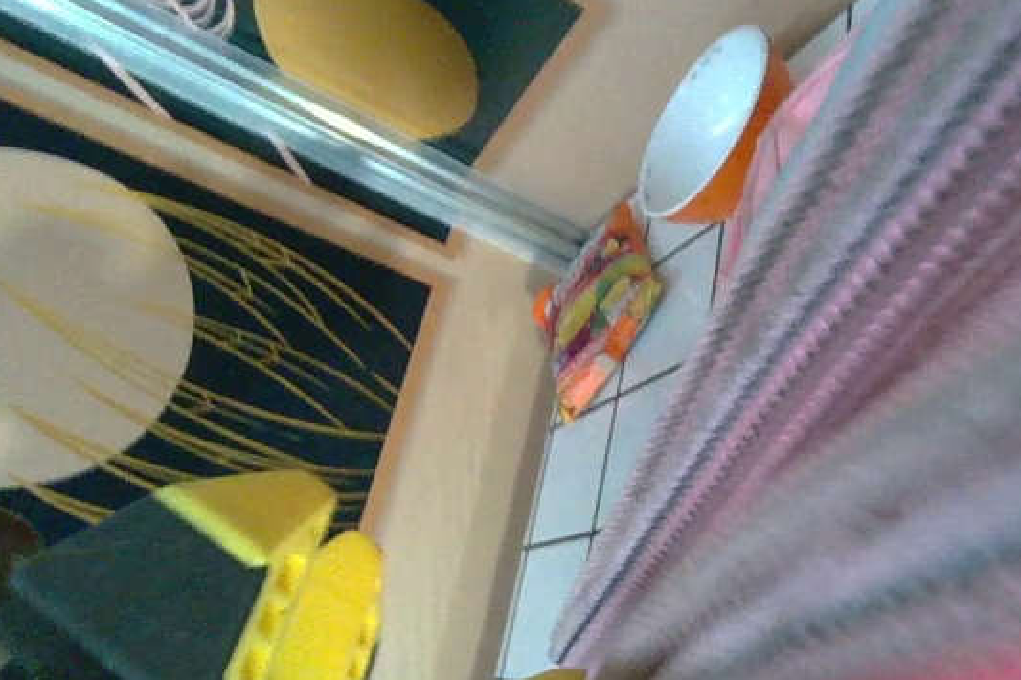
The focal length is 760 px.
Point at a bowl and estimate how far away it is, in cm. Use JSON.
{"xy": [702, 146], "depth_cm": 47.8}
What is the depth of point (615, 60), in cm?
55.8
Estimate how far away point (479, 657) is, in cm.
62.4
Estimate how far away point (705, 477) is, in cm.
7.1
